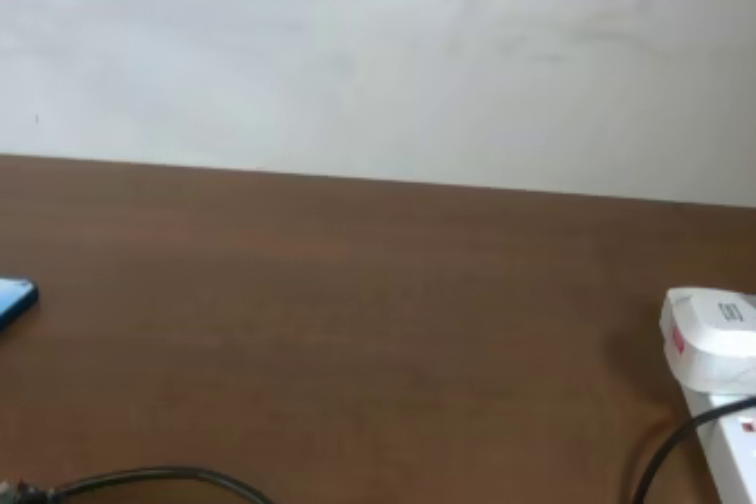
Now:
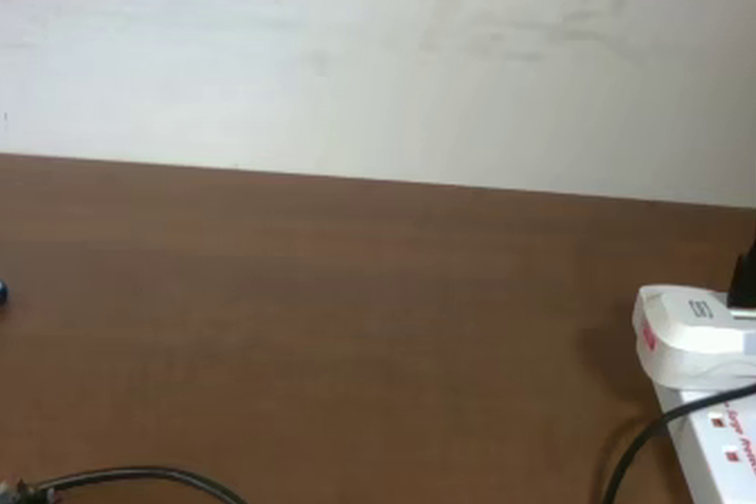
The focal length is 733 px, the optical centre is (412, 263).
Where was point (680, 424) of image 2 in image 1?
[710, 428]
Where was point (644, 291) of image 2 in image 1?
[672, 294]
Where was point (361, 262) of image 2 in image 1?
[386, 263]
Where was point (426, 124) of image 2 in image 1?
[451, 126]
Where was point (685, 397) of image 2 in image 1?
[714, 401]
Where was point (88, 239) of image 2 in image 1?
[117, 241]
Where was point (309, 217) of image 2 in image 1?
[334, 218]
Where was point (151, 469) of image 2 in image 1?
[180, 469]
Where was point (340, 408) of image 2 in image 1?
[367, 410]
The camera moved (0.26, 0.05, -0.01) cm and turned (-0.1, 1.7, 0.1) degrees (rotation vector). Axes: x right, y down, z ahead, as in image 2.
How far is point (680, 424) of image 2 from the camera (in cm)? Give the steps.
Match in image 1: (710, 428)
Lens distortion: small
With the camera's turn undone = (710, 428) rotated by (0.1, -1.7, -0.1) degrees = (685, 424)
Disparity in x = 685 - 680 = 5 px, too small to triangulate
Depth by eye ≈ 34.8 cm
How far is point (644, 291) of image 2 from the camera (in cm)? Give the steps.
Match in image 1: (672, 294)
Lens distortion: small
With the camera's turn undone = (672, 294) rotated by (0.1, -1.7, -0.1) degrees = (648, 292)
Disparity in x = 648 - 644 = 4 px, too small to triangulate
Depth by eye ≈ 39.2 cm
